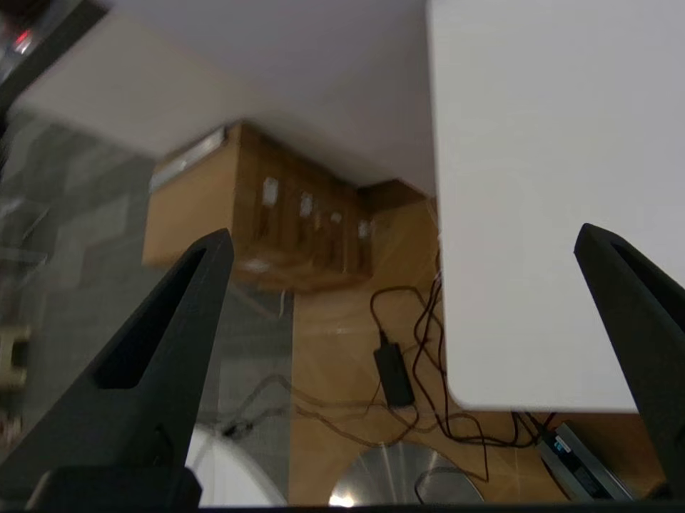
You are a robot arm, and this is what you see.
- Does the power adapter seen at <394, 370> lie beyond 220cm of the camera? Answer in JSON.
- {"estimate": false}
- Does the spot at pixel <320, 368> lie beyond 120cm of the camera? Answer in JSON.
- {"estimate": true}
- Does the spot at pixel <56, 316> lie beyond 500cm of the camera? Answer in JSON.
- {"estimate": false}
- Does the spot at pixel <104, 165> lie beyond 210cm of the camera? Answer in JSON.
- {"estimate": true}
